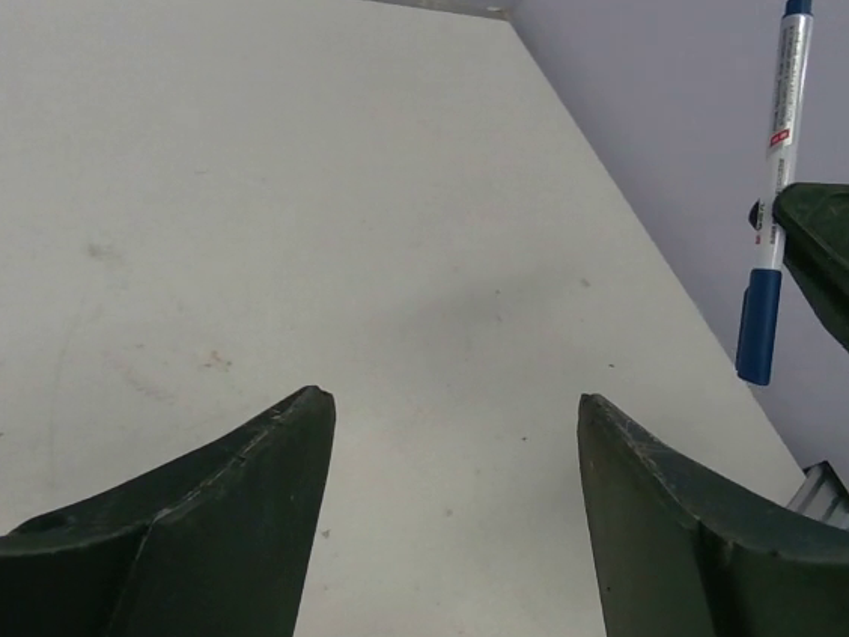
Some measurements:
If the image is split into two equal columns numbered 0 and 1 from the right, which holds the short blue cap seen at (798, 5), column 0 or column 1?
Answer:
column 0
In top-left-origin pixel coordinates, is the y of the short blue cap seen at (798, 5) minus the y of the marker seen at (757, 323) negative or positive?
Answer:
negative
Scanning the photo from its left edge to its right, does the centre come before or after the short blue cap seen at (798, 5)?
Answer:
before
